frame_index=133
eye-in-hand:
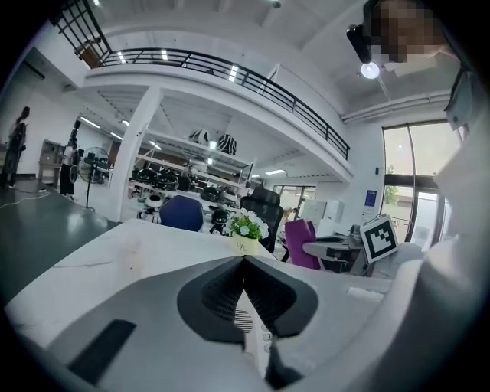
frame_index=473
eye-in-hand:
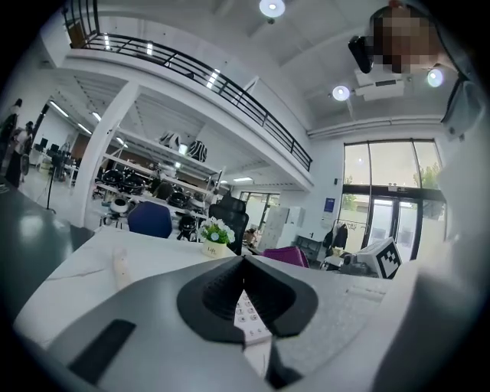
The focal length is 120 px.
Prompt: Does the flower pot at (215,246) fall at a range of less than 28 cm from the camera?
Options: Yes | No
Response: No

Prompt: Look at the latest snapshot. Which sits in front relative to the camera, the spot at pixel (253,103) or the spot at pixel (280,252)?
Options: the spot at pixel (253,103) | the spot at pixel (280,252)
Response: the spot at pixel (280,252)

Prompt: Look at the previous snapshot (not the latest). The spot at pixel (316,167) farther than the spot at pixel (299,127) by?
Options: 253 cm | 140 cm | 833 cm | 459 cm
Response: 140 cm

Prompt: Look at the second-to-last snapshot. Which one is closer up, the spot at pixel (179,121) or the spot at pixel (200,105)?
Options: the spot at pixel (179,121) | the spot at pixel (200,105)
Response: the spot at pixel (200,105)

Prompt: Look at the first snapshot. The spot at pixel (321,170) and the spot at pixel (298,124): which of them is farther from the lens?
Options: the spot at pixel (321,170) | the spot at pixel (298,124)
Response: the spot at pixel (321,170)

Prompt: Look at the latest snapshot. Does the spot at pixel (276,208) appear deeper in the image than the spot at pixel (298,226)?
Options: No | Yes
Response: Yes

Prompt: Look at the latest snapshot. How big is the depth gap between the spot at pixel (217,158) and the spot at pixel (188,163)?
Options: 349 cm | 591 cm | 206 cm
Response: 206 cm

